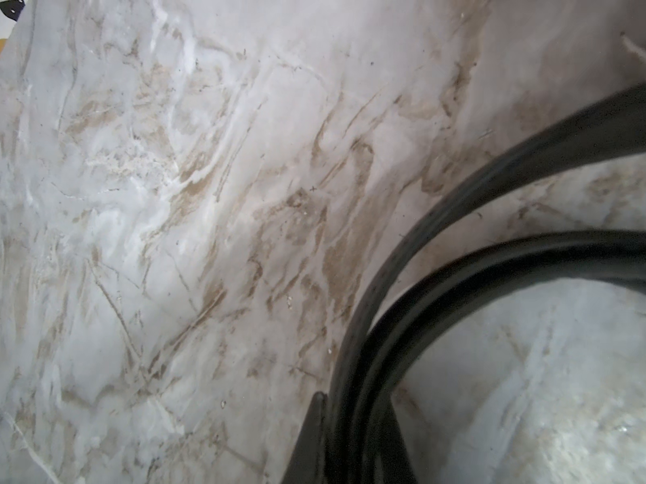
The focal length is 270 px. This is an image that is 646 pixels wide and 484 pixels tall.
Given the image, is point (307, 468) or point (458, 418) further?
point (458, 418)

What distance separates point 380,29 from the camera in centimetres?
11.6

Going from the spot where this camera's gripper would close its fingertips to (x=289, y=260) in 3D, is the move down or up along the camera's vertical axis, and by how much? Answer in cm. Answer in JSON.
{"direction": "up", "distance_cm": 4.6}

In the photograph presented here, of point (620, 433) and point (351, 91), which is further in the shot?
point (351, 91)

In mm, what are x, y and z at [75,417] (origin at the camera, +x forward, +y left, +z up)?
(197, 174, -116)

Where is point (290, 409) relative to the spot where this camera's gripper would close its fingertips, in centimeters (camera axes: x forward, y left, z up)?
(2.5, 1.9, -1.5)

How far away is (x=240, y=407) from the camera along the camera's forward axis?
0.431 ft

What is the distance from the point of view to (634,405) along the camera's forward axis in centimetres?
7.0

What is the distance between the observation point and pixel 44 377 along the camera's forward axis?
222mm

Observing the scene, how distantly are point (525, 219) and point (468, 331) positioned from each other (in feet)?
0.130

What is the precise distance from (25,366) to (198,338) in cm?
20.9

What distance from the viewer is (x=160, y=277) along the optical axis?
0.167m

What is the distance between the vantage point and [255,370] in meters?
0.129

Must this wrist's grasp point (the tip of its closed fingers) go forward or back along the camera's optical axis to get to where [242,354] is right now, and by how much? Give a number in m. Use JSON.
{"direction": "forward", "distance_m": 0.041}

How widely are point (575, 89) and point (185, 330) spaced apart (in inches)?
7.63

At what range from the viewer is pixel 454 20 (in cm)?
10.2

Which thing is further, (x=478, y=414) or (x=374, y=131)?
(x=374, y=131)

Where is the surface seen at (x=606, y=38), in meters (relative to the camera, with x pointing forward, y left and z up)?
(0.081, -0.087, 0.059)

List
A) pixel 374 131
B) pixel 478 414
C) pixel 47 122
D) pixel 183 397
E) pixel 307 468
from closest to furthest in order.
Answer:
pixel 307 468 < pixel 478 414 < pixel 374 131 < pixel 183 397 < pixel 47 122

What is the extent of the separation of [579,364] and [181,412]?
7.03 inches

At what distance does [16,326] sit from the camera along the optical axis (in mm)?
251

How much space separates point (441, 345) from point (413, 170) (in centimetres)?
6.2

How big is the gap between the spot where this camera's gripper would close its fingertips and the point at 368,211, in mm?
69

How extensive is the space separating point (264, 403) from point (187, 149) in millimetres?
137

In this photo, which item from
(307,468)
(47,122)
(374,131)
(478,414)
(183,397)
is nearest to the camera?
(307,468)

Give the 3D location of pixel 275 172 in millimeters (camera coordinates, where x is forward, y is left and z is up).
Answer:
(134, 22, 31)

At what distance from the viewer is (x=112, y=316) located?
187 mm
